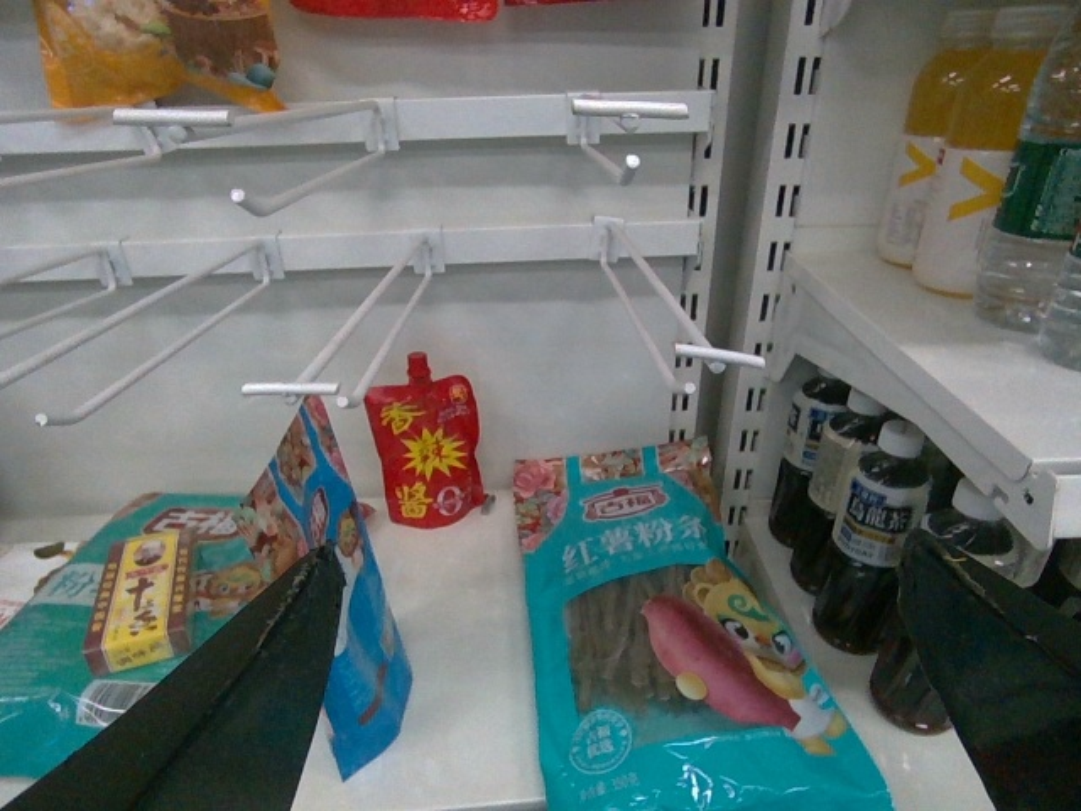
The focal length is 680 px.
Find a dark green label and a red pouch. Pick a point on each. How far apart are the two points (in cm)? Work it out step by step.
Dark green label: pixel (1041, 195), depth ≈ 40.0 cm
Red pouch: pixel (426, 421), depth ≈ 61.0 cm
Difference in the image plane ≈ 42.6 cm
Depth difference = 61.0 − 40.0 = 21.0 cm
Distance = √(difference in the image plane² + depth difference²) = √(42.6² + 21.0²) = 47.5 cm
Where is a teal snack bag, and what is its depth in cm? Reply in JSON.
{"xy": [681, 700], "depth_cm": 42.9}
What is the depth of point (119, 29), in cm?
43.0
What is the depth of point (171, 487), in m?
0.678
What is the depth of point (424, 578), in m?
0.595
